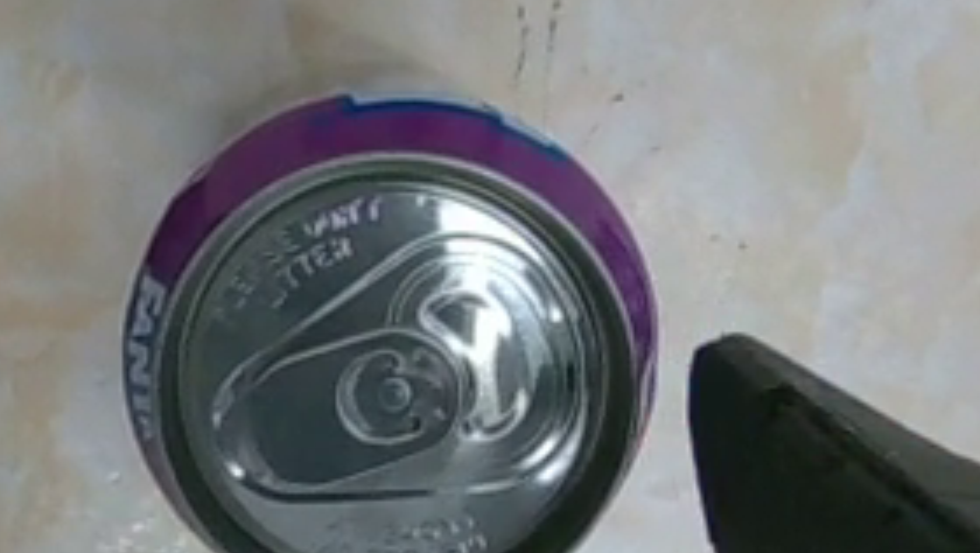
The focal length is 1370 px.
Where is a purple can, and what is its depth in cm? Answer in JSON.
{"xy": [393, 334], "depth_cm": 15.0}
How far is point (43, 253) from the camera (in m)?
0.266
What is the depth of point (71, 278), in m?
0.267
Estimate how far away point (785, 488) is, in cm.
11.9
